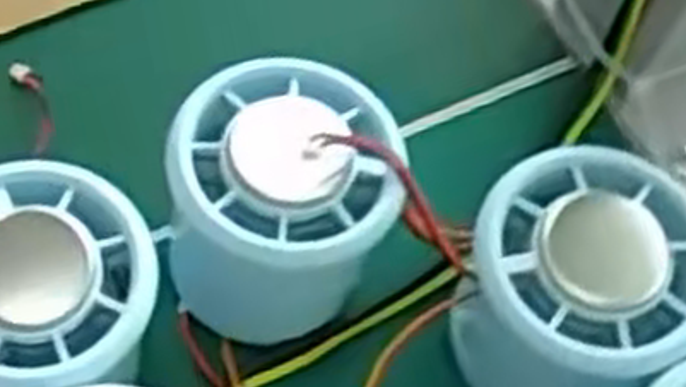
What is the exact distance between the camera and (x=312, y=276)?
14.22 inches

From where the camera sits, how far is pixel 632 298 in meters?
0.323

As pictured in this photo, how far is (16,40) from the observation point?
0.395 m

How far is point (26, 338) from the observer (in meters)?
0.304

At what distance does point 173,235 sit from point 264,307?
0.034 meters

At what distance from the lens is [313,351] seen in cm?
36.5

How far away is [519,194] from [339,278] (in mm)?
55

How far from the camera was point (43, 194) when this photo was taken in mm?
315

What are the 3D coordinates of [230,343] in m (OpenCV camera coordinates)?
(-0.030, 0.039, 0.360)

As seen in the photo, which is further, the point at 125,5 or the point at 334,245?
the point at 125,5

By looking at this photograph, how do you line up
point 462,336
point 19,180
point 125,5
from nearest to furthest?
point 19,180, point 462,336, point 125,5

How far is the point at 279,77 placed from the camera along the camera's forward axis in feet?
1.102

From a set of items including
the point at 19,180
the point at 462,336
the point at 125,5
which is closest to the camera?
the point at 19,180

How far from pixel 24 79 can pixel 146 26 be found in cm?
4.2

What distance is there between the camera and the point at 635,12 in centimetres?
38.2

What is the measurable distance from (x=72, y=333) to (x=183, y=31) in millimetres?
137

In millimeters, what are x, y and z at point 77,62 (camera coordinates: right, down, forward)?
(-78, -39, 403)

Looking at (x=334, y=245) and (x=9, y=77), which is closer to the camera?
(x=334, y=245)

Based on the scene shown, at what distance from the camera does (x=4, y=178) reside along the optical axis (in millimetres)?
315

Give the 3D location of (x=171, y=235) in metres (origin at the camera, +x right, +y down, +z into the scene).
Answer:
(-0.047, 0.012, 0.377)

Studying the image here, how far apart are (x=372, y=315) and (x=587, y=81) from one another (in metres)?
0.102
